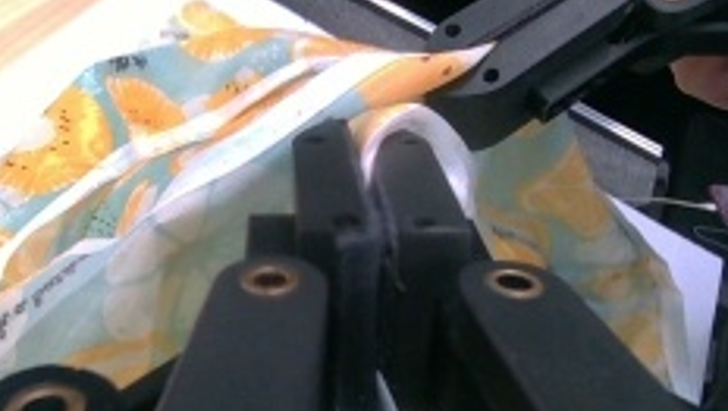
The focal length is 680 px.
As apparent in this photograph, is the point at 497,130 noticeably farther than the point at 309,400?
Yes

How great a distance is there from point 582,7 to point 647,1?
0.040 feet

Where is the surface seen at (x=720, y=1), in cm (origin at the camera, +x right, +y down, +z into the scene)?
(6.7, -3.8, 13.6)

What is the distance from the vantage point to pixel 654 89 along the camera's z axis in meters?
1.473

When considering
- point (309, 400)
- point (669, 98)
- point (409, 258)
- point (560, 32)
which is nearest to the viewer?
point (309, 400)

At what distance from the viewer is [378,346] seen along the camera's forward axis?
0.289ft

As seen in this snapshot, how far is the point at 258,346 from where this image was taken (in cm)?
6.8

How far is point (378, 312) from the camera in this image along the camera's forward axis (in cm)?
8.8

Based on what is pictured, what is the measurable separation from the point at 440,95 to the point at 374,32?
139.9cm

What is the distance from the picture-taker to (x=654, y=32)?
0.140m

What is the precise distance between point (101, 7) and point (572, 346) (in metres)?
0.498

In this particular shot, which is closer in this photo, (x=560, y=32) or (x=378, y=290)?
(x=378, y=290)

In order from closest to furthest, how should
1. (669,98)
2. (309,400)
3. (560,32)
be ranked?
(309,400)
(560,32)
(669,98)

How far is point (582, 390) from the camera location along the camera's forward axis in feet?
0.208

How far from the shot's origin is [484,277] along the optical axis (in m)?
0.081

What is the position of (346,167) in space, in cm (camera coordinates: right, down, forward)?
(-0.3, -0.5, 10.2)

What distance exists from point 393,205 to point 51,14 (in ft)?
1.595

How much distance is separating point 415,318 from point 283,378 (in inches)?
1.06

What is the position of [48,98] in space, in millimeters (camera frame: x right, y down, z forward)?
(-201, -68, 422)

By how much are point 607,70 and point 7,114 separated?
0.375 meters

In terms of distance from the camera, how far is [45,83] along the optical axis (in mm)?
429

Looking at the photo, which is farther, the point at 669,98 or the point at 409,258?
the point at 669,98

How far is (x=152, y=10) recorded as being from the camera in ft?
1.656
